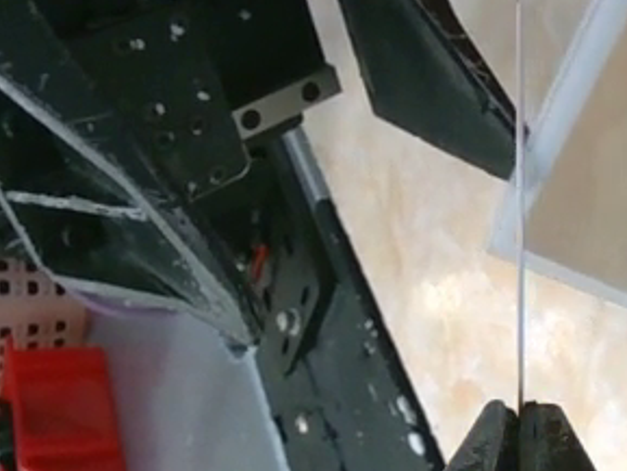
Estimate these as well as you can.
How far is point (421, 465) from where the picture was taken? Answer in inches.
14.7 in.
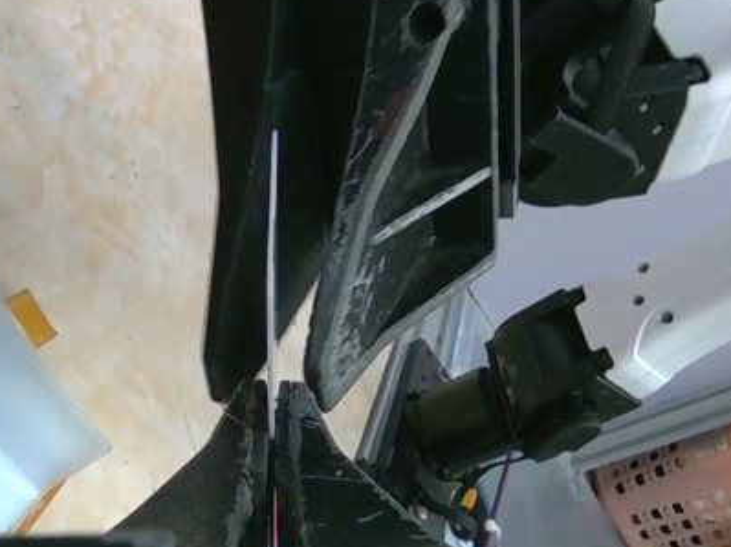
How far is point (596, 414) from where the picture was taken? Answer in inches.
19.7 in.
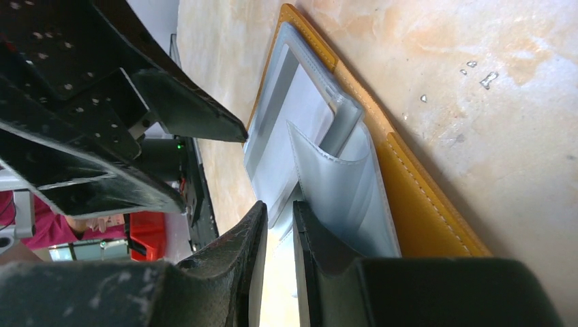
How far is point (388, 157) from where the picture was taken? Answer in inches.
3.8 in.
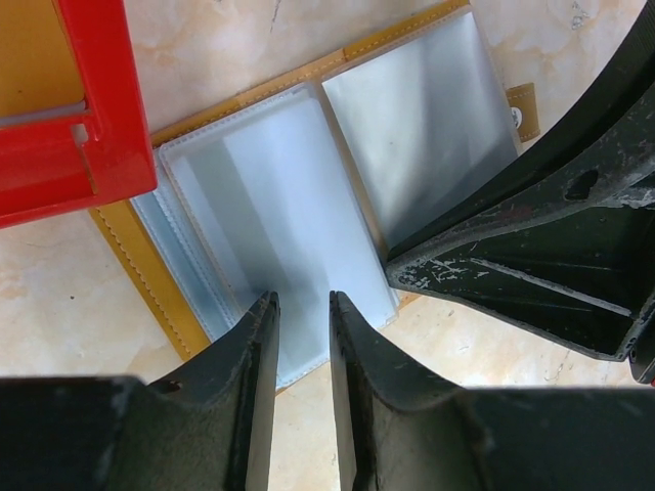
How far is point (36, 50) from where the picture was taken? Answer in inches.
4.7 in.
